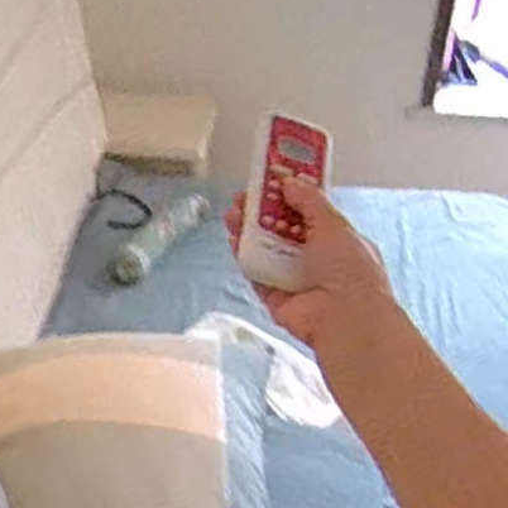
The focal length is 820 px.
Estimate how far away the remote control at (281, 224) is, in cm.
53.6
